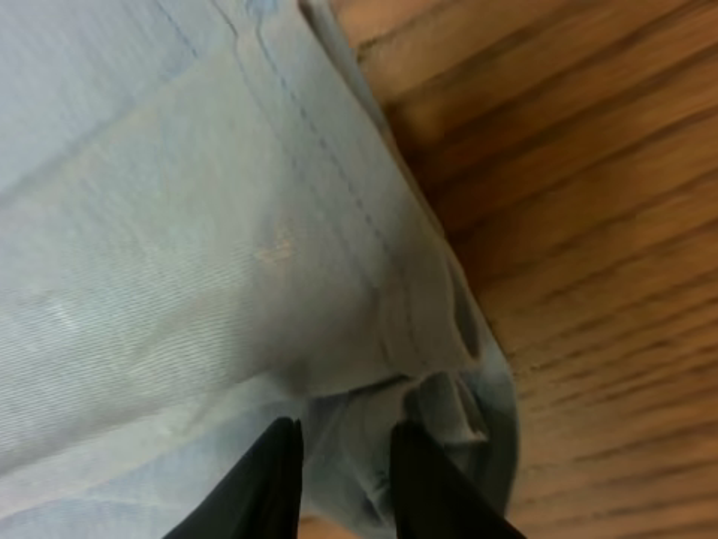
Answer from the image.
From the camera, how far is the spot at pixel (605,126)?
Around 9 centimeters.
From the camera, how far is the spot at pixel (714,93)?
Around 9 centimeters.
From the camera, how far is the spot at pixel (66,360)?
Around 12 centimeters.
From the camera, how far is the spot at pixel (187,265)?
Around 11 centimeters.
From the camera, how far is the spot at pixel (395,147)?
Around 10 centimeters.
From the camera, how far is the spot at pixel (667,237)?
Around 10 centimeters.
